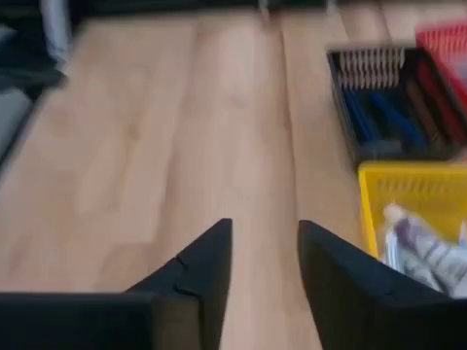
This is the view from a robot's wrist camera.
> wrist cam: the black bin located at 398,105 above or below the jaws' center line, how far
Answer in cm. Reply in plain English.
For the arm to point straight at the black bin located at 398,105, its up/down shift in the gripper's own frame is 0.5 cm up.
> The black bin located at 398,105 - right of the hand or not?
Yes
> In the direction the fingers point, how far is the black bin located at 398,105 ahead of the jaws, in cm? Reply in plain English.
The approach-axis offset between the TCP and the black bin located at 398,105 is 27.5 cm.
